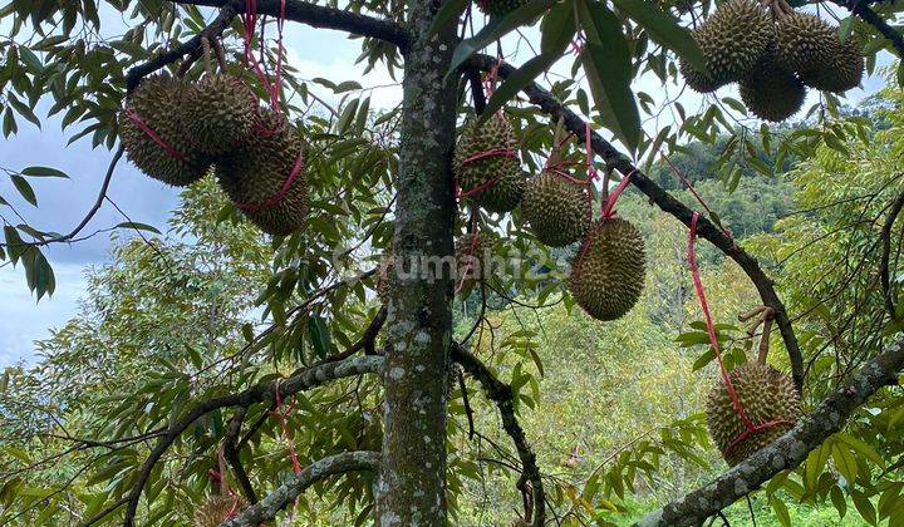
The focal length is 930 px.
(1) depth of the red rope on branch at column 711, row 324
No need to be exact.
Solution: About 2.1m.
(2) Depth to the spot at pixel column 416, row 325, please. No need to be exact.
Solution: About 2.1m.
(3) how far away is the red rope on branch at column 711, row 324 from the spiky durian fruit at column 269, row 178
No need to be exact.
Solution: About 1.1m.
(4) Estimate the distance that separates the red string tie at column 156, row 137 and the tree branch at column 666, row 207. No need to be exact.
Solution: About 1.2m.
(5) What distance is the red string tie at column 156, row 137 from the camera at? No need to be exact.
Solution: About 2.2m.
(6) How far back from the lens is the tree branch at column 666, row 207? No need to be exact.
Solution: About 2.2m.
